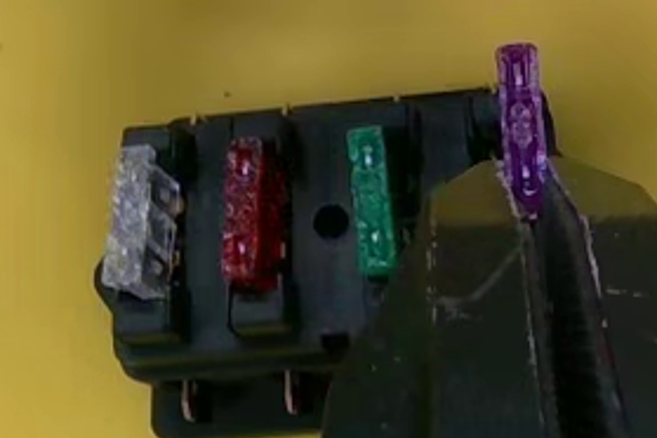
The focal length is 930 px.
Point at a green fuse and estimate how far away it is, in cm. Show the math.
Location: (363, 142)
Edge pixels: (365, 128), (379, 276)
Span in the image = √((379 − 365)² + (276 − 128)²) = 149 px
Real span ≈ 2.0 cm
Distance from the camera = focal length × real span ÷ span in the image = 930 × 2.0 ÷ 149 = 12.5 cm
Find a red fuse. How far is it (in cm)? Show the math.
Location: (253, 243)
Edge pixels: (251, 291), (257, 140)
Span in the image = √((257 − 251)² + (291 − 140)²) = 151 px
Real span ≈ 2.0 cm
Distance from the camera = focal length × real span ÷ span in the image = 930 × 2.0 ÷ 151 = 12.3 cm
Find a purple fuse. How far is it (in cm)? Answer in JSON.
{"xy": [521, 102], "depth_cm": 10.6}
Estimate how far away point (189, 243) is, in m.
0.126
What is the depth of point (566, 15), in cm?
15.6
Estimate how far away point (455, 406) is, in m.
0.062
